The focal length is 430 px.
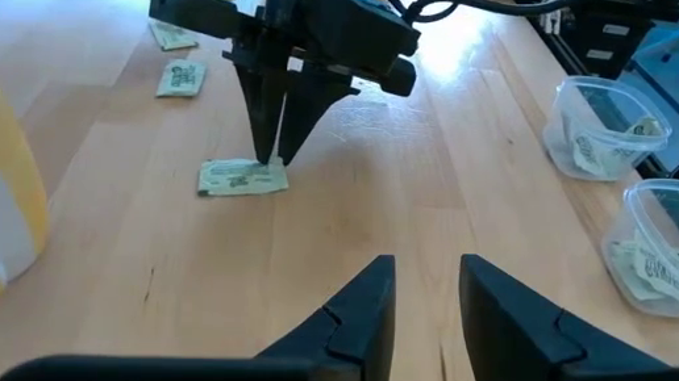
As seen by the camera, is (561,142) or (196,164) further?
(561,142)

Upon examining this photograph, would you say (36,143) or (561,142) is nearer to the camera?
(36,143)

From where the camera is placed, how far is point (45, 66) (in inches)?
15.04

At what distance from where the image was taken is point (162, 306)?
241mm

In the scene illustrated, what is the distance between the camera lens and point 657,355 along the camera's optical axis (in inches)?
9.75

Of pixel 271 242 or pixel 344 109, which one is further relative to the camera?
pixel 344 109

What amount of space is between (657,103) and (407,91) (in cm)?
238.2

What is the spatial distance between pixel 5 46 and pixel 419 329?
421mm

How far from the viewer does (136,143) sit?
32.9cm

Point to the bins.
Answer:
(603, 126)

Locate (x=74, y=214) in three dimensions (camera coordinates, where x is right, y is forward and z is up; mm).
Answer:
(-165, 278, -15)

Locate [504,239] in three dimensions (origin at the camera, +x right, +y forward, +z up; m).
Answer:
(0.121, 0.300, -0.036)

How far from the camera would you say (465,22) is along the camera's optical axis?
1.833ft

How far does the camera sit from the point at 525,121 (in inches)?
16.17

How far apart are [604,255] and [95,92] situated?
1.377ft

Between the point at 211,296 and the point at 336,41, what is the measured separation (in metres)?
0.163

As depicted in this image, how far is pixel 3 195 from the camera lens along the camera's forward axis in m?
0.207

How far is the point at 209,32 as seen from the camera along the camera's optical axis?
0.819ft
